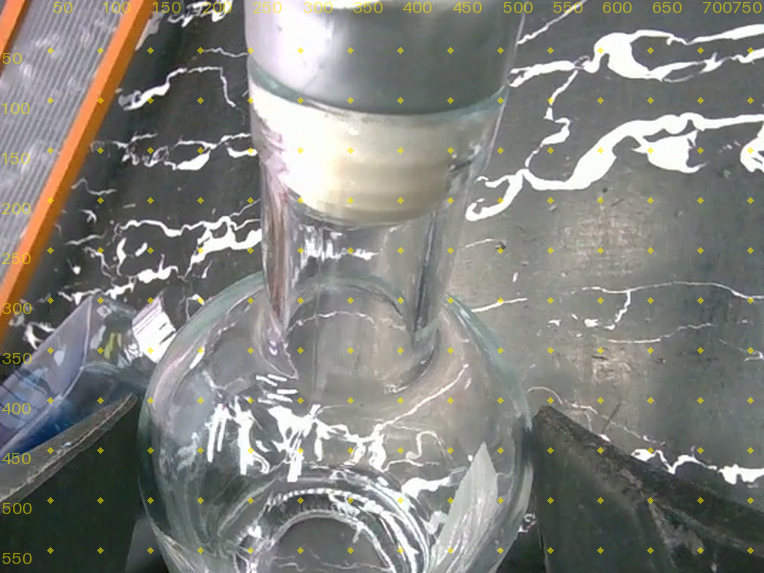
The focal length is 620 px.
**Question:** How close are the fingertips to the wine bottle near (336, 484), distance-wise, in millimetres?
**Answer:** 45

